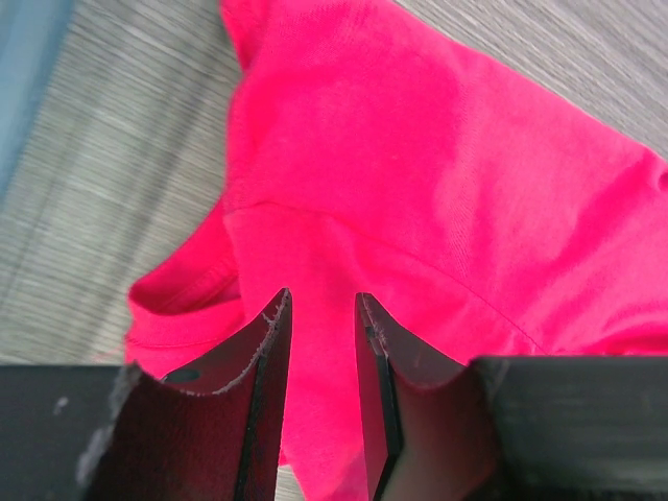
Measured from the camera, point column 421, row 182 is 7.6 inches away.
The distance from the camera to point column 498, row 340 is 8.5 inches.
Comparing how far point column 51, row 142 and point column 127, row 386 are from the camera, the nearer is point column 127, row 386.
